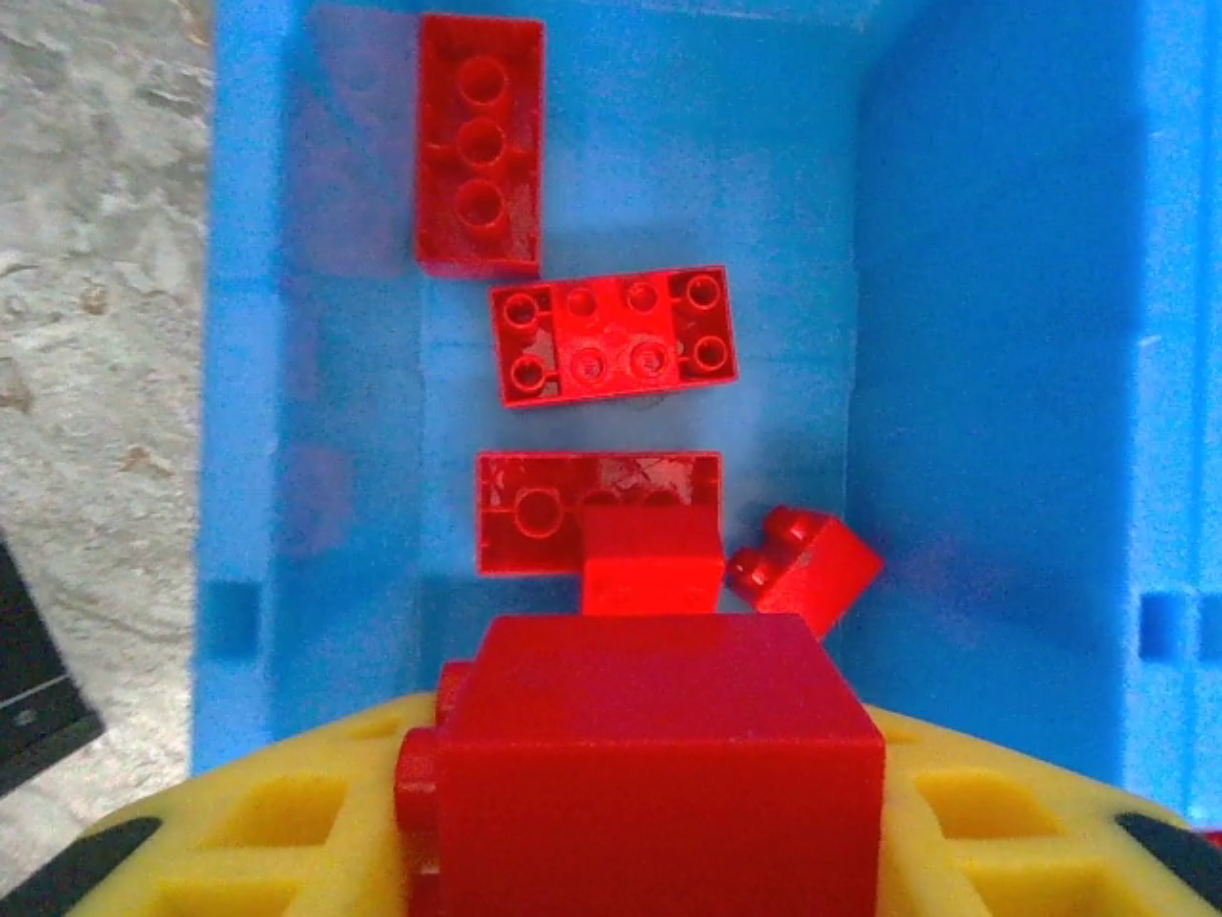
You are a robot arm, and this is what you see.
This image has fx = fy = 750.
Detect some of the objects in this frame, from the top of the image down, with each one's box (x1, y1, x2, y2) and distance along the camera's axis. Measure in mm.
blue plastic bin: [195, 0, 1222, 823], 167 mm
black plastic part: [0, 537, 103, 797], 193 mm

